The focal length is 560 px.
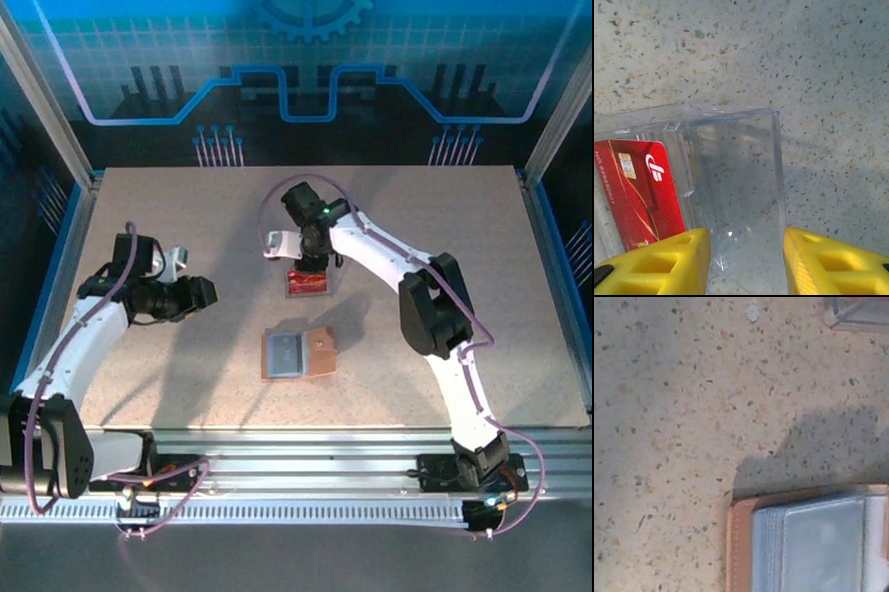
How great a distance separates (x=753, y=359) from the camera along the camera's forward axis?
25.6cm

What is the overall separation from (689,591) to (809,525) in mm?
64

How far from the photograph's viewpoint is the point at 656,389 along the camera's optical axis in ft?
0.751

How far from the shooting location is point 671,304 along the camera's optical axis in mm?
228

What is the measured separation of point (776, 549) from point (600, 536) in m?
0.081

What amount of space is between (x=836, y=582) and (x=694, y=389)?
123 mm

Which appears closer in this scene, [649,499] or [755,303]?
[649,499]

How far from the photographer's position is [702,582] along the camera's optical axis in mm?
253

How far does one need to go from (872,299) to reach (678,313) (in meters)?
0.109

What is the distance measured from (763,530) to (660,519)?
4.8cm

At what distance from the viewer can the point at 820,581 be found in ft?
0.908

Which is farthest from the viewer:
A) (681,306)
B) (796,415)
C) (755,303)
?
(796,415)

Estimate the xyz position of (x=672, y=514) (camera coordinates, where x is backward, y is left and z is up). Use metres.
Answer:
(-0.239, 0.029, -0.030)

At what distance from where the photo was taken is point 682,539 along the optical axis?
244 millimetres

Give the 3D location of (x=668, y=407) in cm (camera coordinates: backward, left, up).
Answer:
(-23.3, 3.0, 1.6)

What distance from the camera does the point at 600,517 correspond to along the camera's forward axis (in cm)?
22.0

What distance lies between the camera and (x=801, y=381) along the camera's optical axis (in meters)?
0.275

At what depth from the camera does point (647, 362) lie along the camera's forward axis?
22.5cm

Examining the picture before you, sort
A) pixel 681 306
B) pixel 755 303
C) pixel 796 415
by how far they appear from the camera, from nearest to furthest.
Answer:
1. pixel 681 306
2. pixel 755 303
3. pixel 796 415

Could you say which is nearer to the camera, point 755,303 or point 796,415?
point 755,303

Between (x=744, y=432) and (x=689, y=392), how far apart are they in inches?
1.37

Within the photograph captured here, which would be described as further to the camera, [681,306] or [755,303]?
[755,303]

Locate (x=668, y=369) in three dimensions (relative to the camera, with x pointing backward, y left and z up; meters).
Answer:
(-0.231, 0.030, 0.031)
